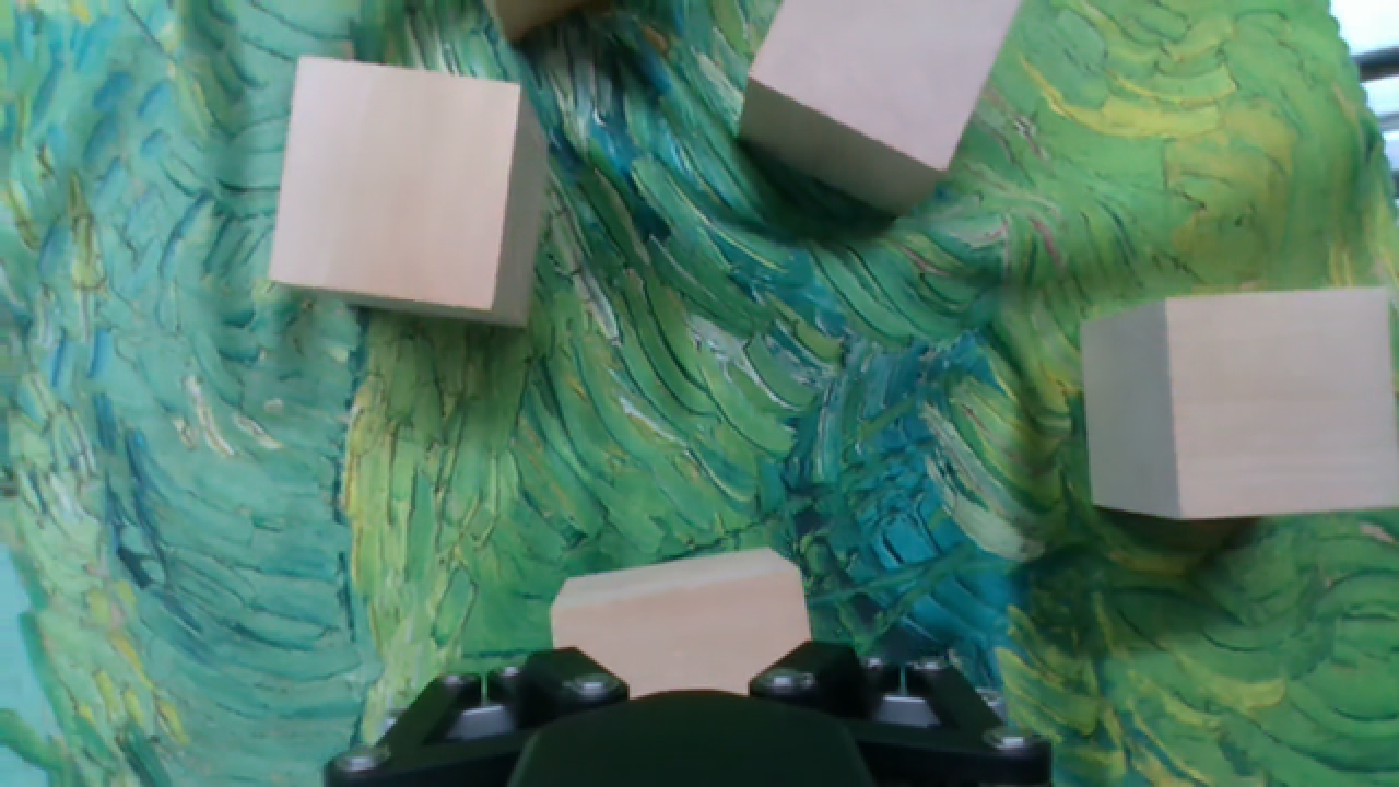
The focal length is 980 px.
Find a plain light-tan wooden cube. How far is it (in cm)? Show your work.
Pixel: (1236, 381)
Opposite edges: (1234, 296), (1248, 514)
Apparent size = sqrt((1248 - 1234)^2 + (514 - 296)^2) = 218 px
Physical size: about 5.7 cm
Depth = focal length * physical size / apparent size = 980 * 5.7 / 218 = 25.6 cm
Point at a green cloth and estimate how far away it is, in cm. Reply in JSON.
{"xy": [328, 479], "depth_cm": 30.8}
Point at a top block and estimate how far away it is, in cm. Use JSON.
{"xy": [871, 66], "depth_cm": 25.8}
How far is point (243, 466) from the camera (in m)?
0.307
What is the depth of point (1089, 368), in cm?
31.1
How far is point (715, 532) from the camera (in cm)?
31.0
